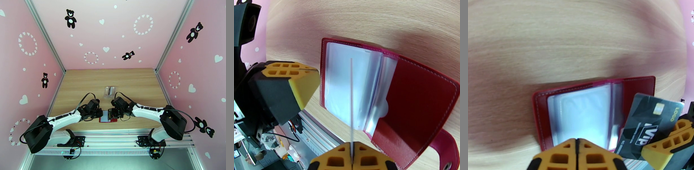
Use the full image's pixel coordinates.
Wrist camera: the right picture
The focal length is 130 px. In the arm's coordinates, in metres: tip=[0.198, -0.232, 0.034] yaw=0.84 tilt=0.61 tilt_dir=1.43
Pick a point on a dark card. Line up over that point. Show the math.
Dark card: pixel (646, 122)
Spot straight below the gripper: (563, 130)
Offset right in the image ≈ 0.063 m
Offset up in the image ≈ 0.006 m
Image right, in the arm's axes = (cos(yaw), sin(yaw)) = (cos(0.84), sin(0.84)) = (0.667, 0.745)
Image up, in the arm's axes = (-sin(yaw), cos(yaw)) = (-0.745, 0.667)
Move = offset right × image right + offset up × image up = 0.063 × (0.667, 0.745) + 0.006 × (-0.745, 0.667) = (0.038, 0.051) m
New position = tip + move = (0.198, -0.232) + (0.038, 0.051) = (0.236, -0.181) m
Length of the move = √(0.038² + 0.051²) = 0.064 m
Lined up before moving (within 0.02 m)? 0.064 ≥ 0.02, so no
